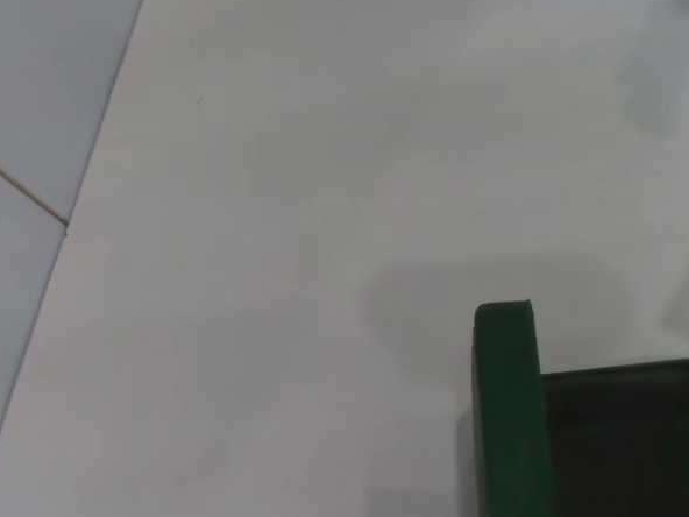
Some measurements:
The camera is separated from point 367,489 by twenty-seven centimetres.
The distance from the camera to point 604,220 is twenty-nine centimetres.
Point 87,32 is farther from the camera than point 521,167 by thirteen centimetres.
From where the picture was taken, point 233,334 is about thirty-four centimetres away.
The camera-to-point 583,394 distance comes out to twenty-six centimetres.
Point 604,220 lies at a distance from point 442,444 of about eleven centimetres.
